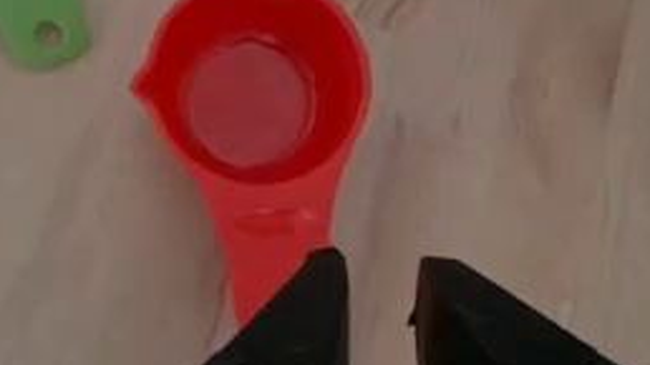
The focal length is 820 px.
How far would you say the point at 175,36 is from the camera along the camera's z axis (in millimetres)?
281

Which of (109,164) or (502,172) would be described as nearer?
(109,164)

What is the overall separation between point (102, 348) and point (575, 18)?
0.24 meters

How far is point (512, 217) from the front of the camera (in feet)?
1.11

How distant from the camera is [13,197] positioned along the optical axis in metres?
0.30

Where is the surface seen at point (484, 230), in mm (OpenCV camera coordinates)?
(66, 19, 336)

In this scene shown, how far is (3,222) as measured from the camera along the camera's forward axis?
0.980ft

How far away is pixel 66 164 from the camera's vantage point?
305mm

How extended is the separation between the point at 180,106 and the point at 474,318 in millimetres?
234

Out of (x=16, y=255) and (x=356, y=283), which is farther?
(x=356, y=283)

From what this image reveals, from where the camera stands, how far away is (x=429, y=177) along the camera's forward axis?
33.4cm

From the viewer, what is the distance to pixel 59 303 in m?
0.30

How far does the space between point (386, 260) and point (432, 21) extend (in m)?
0.10

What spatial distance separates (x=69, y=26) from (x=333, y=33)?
10.0 centimetres

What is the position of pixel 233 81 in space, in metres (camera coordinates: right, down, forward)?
(-0.035, -0.039, 0.315)

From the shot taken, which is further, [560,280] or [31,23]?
[560,280]

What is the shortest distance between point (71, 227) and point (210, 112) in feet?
0.22

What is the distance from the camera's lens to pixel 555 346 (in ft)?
0.26

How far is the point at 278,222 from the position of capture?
27.6 cm

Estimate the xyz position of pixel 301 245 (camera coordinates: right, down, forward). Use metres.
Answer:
(-0.008, 0.021, 0.277)

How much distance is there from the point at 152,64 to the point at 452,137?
0.428 feet
